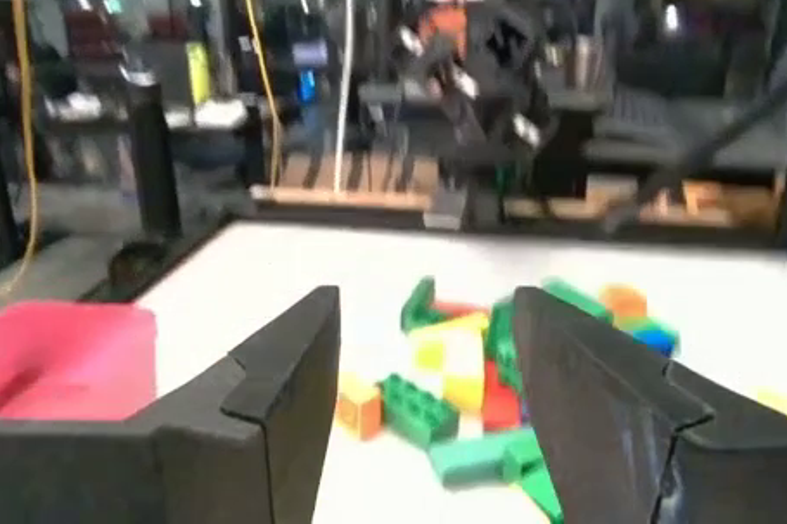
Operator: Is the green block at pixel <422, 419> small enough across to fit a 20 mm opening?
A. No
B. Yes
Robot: A. No
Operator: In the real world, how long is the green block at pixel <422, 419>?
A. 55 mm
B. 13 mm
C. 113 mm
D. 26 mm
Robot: A. 55 mm
